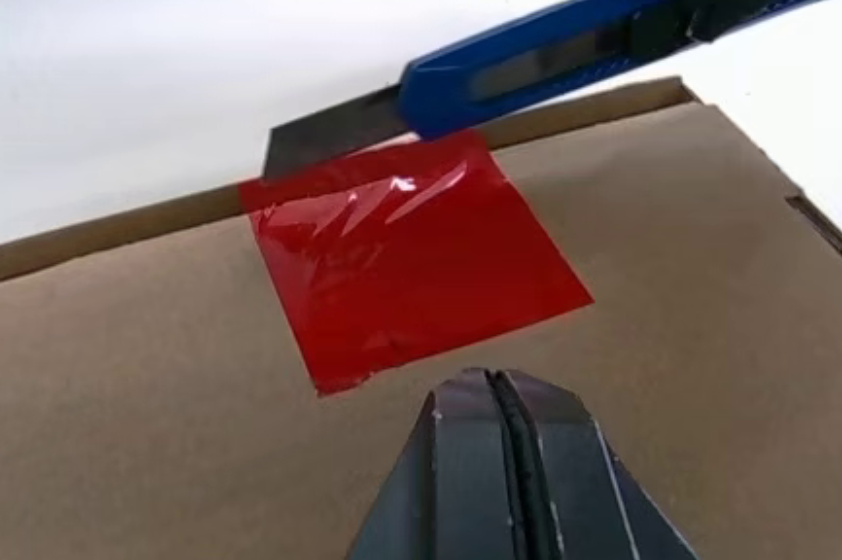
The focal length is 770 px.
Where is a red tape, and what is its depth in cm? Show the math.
Pixel: (424, 259)
Opposite edges: (276, 293), (528, 205)
Apparent size = sqrt((528 - 276)^2 + (293 - 205)^2) = 267 px
True size ≈ 5.1 cm
Depth = focal length * true size / apparent size = 770 * 5.1 / 267 = 14.7 cm
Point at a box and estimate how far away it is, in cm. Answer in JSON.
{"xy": [135, 500], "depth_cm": 10.7}
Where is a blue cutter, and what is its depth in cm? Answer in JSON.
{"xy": [580, 43], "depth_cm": 12.0}
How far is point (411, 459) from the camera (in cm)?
7.4
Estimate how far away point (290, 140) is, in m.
0.118
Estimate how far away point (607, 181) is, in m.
0.152
